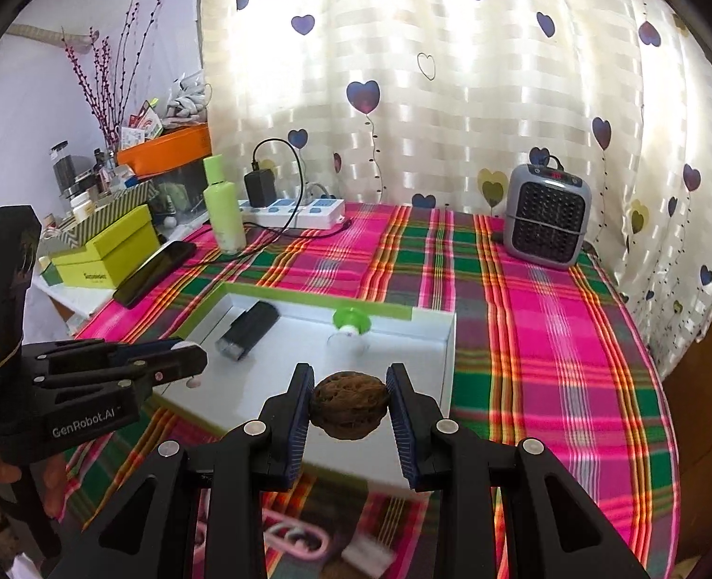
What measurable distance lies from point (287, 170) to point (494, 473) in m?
0.646

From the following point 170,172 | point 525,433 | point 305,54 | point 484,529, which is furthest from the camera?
point 170,172

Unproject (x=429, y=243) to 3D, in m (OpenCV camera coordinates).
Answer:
(0.104, -0.065, 0.401)

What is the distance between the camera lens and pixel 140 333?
284mm

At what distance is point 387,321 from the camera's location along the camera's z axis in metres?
0.255

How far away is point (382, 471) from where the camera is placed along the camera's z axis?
0.164 metres

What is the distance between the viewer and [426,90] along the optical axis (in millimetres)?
402

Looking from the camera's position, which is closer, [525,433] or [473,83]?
[525,433]

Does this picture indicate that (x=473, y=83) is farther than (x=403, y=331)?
Yes

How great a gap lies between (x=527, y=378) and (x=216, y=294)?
0.314 metres

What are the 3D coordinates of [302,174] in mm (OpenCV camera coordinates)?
(-116, -256, 602)

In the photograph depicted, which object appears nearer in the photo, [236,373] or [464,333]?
[236,373]

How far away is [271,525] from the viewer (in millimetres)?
126

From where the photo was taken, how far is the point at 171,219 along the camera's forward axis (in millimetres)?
552

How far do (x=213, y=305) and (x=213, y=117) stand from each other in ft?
1.517

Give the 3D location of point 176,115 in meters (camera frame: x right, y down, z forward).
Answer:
(-0.363, -0.363, 0.432)

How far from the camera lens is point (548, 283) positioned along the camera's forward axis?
1.028 ft

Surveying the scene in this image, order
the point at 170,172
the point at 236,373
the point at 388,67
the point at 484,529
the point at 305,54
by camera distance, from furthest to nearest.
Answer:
1. the point at 170,172
2. the point at 305,54
3. the point at 388,67
4. the point at 236,373
5. the point at 484,529

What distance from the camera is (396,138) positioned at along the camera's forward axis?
0.471m

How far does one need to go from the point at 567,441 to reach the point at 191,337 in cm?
34.6

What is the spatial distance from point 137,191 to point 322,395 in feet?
1.868

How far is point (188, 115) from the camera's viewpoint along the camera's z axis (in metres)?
0.445

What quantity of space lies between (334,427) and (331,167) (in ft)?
1.802
